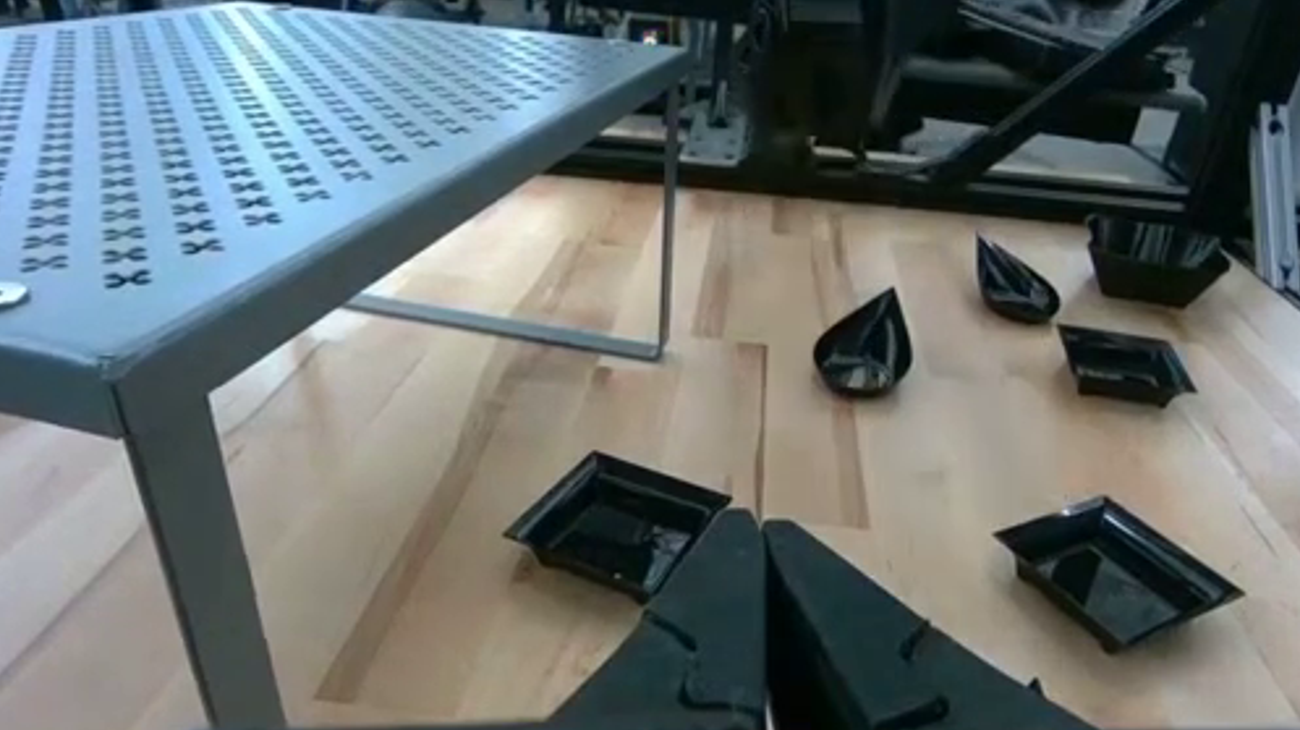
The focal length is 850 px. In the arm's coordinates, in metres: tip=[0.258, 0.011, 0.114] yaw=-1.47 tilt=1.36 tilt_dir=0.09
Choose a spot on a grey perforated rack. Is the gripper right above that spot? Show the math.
Grey perforated rack: pixel (192, 163)
Going straight down, the gripper lands: below the picture
Offset right in the picture ≈ -0.128 m
Offset up in the picture ≈ 0.111 m
Picture right, in the arm's axes = (cos(yaw), sin(yaw)) = (cos(-1.47), sin(-1.47)) = (0.101, -0.995)
Picture up, in the arm's axes = (-sin(yaw), cos(yaw)) = (0.995, 0.101)
Move = offset right × picture right + offset up × picture up = -0.128 × (0.101, -0.995) + 0.111 × (0.995, 0.101) = (0.098, 0.139) m
New position = tip + move = (0.258, 0.011) + (0.098, 0.139) = (0.356, 0.150) m
Distance to move = √(0.098² + 0.139²) = 0.170 m
Lined up (within 0.02 m)? 0.170 ≥ 0.02, so no
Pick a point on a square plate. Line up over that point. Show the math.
Square plate: pixel (615, 521)
Going straight down, the gripper lands: below the picture
Offset right in the picture ≈ -0.033 m
Offset up in the picture ≈ 0.171 m
Picture right, in the arm's axes = (cos(yaw), sin(yaw)) = (cos(-1.47), sin(-1.47)) = (0.101, -0.995)
Picture up, in the arm's axes = (-sin(yaw), cos(yaw)) = (0.995, 0.101)
Move = offset right × picture right + offset up × picture up = -0.033 × (0.101, -0.995) + 0.171 × (0.995, 0.101) = (0.167, 0.050) m
New position = tip + move = (0.258, 0.011) + (0.167, 0.050) = (0.425, 0.061) m
Distance to move = √(0.167² + 0.050²) = 0.174 m
Lined up before the move (within 0.02 m)? 0.174 ≥ 0.02, so no
